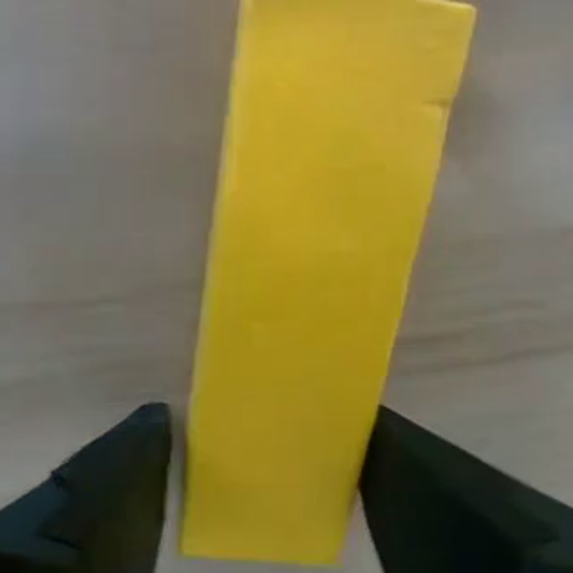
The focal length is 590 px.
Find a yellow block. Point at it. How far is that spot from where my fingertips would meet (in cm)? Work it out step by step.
Where the fingertips would meet: pixel (271, 433), depth ≈ 11.0 cm
Yellow block: pixel (347, 69), depth ≈ 7.1 cm
Ahead = object depth - fingertip depth = 7.1 - 11.0 = -3.9 cm
Right of the fingertips ≈ 0.6 cm
Down from the fingertips ≈ -5.1 cm
Straight-line distance = sqrt(ahead^2 + right^2 + down^2) = sqrt((-3.9)^2 + 0.6^2 + (-5.1)^2) = 6.4 cm
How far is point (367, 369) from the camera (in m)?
0.088
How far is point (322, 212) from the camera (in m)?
0.079
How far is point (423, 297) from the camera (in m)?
0.098
